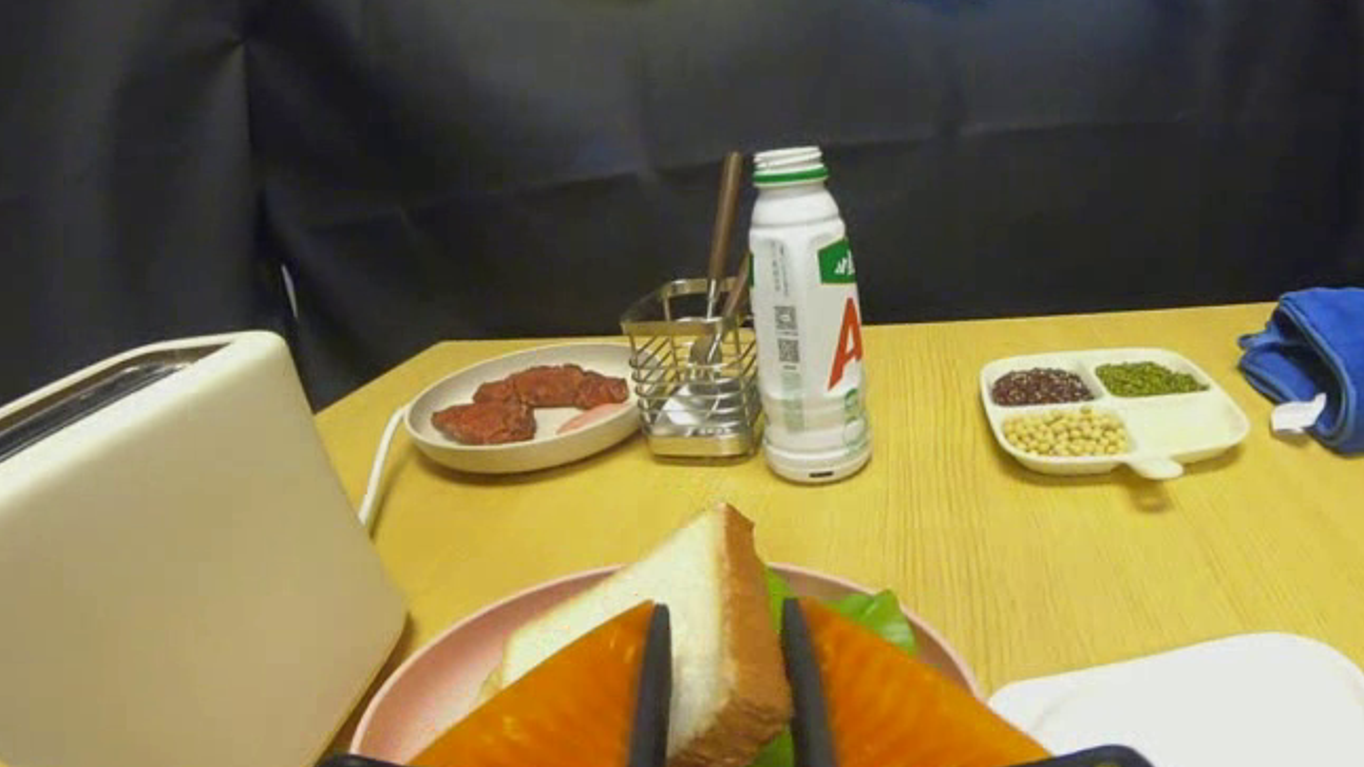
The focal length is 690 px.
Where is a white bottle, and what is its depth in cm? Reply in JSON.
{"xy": [805, 320], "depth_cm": 35.5}
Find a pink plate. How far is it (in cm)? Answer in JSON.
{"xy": [436, 706], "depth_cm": 19.4}
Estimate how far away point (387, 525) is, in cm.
38.4
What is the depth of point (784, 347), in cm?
36.7
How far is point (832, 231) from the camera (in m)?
0.348
